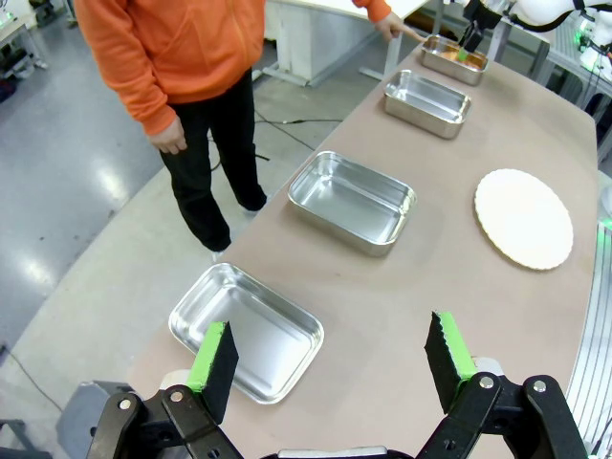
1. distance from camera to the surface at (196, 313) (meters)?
Approximately 0.458 meters.
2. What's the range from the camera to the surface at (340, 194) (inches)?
Approximately 23.3 inches.
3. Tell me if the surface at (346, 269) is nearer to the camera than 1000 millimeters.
Yes.
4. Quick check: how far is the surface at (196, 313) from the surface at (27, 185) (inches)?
Approximately 91.0 inches.
